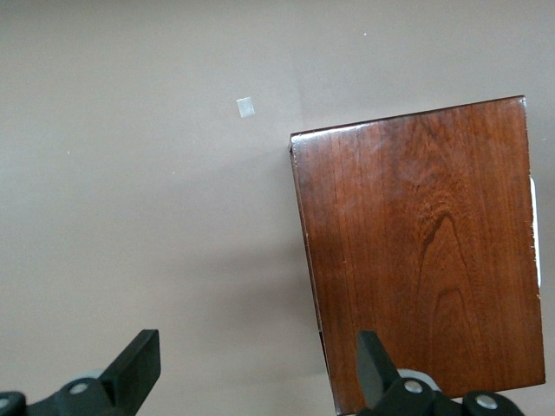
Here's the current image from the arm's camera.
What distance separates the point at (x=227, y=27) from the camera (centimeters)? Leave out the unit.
55
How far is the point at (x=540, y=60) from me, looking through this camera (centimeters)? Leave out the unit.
55
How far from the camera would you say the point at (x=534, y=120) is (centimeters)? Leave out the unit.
56
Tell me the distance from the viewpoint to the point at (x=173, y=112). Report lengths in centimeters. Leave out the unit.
56
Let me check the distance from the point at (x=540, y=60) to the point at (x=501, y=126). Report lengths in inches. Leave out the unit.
12
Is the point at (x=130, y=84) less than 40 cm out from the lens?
nope
